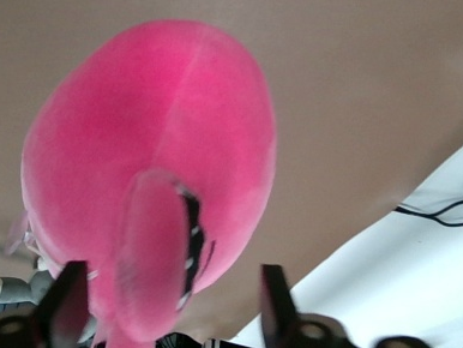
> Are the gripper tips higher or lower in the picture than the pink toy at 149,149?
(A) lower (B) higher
(A) lower
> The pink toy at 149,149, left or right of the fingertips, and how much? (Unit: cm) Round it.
Left 1 centimetre.
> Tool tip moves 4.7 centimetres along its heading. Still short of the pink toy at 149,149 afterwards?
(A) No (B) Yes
(A) No
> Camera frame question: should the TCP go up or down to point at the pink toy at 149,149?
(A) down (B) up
(B) up
